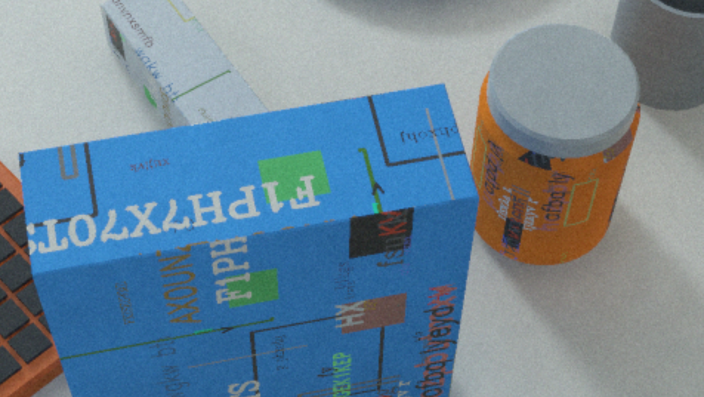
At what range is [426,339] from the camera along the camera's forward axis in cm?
68.6

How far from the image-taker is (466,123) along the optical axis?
0.874 meters

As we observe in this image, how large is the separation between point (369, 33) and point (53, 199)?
1.169ft

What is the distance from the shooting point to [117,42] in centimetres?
87.6

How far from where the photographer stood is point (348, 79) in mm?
890

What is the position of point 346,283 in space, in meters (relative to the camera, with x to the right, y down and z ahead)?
(-0.002, 0.035, 0.627)

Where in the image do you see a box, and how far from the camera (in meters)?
[255, 282], 0.610 meters

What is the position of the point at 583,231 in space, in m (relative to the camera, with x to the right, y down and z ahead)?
(0.120, 0.017, 0.796)

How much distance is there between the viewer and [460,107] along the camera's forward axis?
880 millimetres

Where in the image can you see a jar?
(553, 142)

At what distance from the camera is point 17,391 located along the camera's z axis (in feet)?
2.514

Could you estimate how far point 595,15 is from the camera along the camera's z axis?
91.8 centimetres

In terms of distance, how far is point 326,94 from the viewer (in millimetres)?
884

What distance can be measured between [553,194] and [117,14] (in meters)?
0.275
